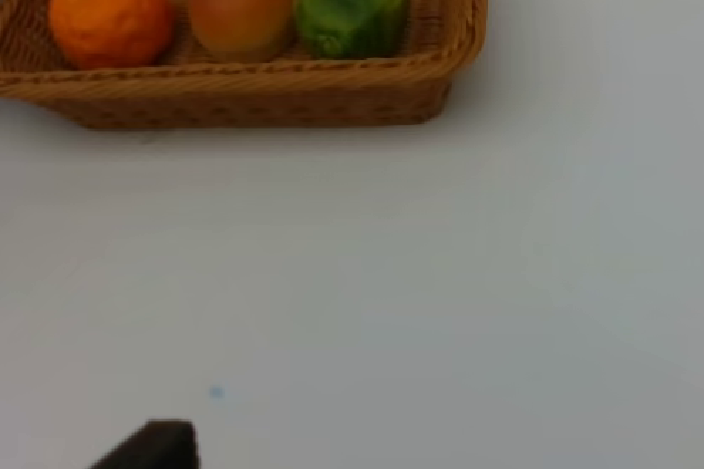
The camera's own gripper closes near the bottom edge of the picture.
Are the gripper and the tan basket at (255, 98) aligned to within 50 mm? no
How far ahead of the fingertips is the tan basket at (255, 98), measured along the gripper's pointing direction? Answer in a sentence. The along-axis distance from the fingertips to the tan basket at (255, 98) works out to 15.0 in.
